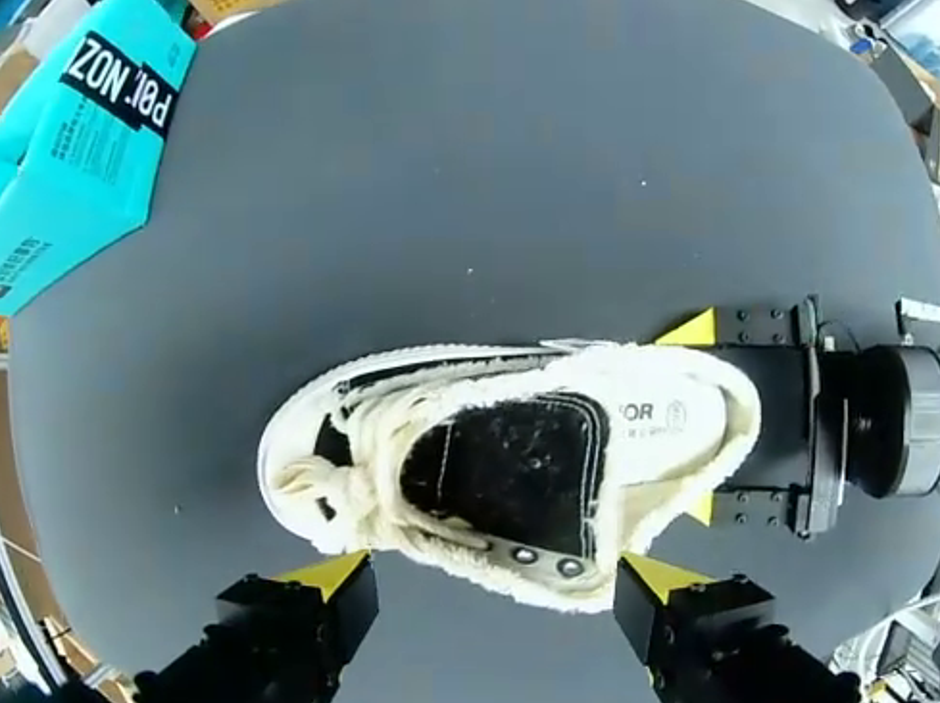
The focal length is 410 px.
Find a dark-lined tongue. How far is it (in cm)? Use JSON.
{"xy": [518, 465], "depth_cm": 13.4}
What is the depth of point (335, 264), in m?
0.216
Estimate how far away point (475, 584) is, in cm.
23.4
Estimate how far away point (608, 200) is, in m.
0.214
